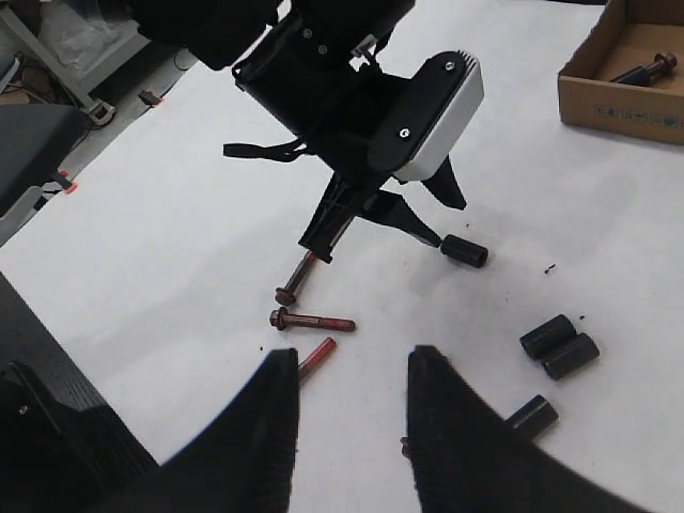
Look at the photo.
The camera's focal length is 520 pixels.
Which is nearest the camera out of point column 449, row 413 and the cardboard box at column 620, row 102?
Point column 449, row 413.

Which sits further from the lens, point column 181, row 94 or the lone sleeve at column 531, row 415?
Point column 181, row 94.

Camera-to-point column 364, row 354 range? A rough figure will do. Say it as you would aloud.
Sixteen inches.

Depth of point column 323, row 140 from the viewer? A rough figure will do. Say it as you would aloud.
Twelve inches.

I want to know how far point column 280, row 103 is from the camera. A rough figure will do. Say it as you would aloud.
Twelve inches.

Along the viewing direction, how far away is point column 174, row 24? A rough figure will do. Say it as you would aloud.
Ten inches.

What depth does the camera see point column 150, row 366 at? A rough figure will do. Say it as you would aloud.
Nineteen inches.

